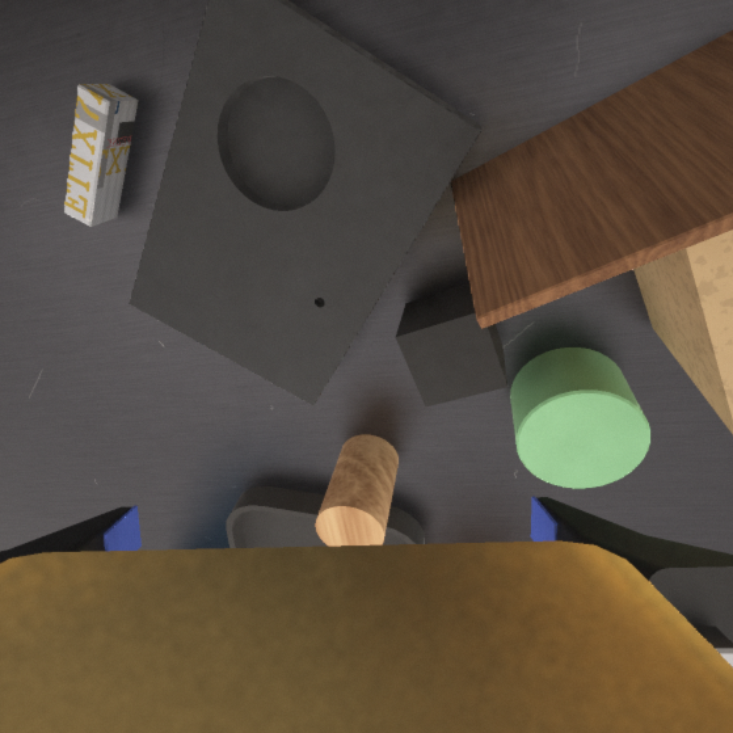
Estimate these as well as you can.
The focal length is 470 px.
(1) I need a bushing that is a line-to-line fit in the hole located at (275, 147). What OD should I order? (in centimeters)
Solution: 4
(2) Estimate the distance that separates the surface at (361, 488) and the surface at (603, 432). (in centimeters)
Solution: 11
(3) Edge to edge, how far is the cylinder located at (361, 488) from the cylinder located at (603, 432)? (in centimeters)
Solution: 7
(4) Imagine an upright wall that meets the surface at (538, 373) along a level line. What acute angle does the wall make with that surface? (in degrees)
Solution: 0
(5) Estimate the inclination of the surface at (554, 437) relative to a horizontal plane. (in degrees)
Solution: 0
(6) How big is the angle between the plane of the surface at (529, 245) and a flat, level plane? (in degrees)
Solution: 74
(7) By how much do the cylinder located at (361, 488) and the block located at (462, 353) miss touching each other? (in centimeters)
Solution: 5
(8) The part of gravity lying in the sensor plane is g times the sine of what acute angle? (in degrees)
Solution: 32
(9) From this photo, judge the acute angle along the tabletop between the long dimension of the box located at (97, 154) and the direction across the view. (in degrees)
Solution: 63
